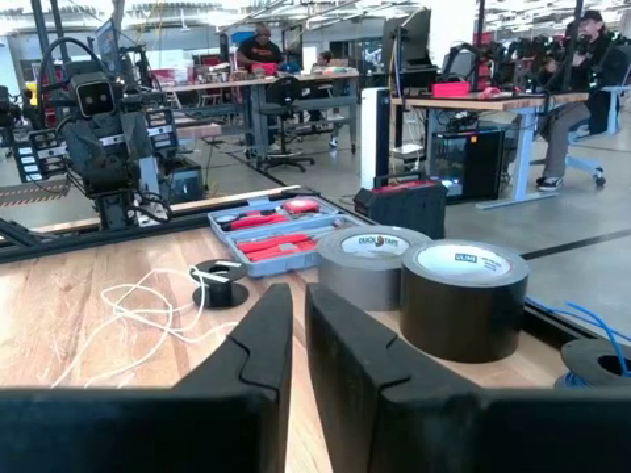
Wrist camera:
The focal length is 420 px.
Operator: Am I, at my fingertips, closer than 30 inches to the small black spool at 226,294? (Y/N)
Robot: Y
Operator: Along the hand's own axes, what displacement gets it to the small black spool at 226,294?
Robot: 1.9 inches left, 7.3 inches down, 13.4 inches forward
